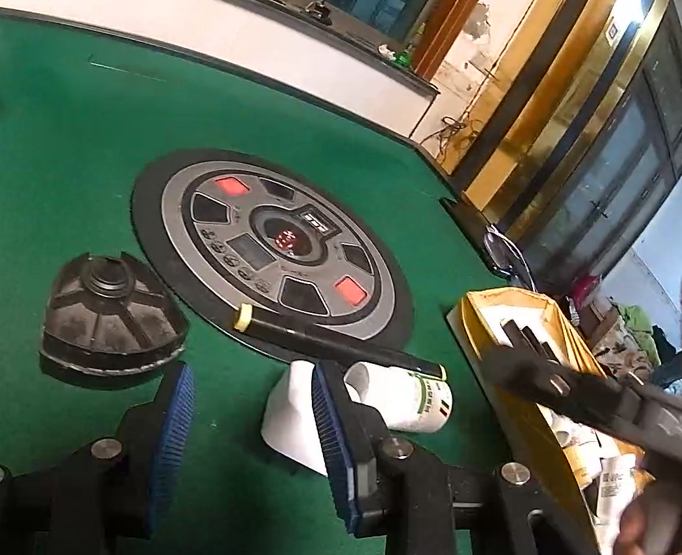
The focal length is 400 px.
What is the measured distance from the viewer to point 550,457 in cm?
23.8

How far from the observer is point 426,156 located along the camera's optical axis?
2.555ft

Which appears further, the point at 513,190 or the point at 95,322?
the point at 513,190

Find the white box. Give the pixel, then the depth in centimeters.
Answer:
(289, 419), 14.6 centimeters

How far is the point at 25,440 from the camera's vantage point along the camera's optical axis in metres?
0.105

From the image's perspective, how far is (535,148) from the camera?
1.501m

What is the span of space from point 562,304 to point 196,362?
4.112 m

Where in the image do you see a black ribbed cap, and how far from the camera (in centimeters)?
(111, 321), 14.0 centimeters

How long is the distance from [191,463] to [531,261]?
3315 mm

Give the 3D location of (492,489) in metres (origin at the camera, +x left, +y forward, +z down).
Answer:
(-0.034, 0.073, 0.044)

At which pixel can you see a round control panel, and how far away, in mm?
(271, 256), 267 mm

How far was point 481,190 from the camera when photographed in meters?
1.641

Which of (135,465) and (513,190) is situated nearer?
(135,465)

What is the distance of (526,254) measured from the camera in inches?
114.36

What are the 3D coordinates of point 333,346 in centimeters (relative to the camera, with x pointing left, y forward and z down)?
(0.4, 22.1, 3.8)

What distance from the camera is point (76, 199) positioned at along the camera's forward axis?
0.203 metres

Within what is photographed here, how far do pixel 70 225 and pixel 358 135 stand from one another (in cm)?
53.3

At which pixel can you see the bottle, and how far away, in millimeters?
[409, 396], 198 millimeters

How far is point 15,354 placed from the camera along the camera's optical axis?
123mm

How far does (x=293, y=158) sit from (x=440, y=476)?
0.393 metres

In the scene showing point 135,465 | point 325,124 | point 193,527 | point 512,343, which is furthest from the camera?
point 325,124
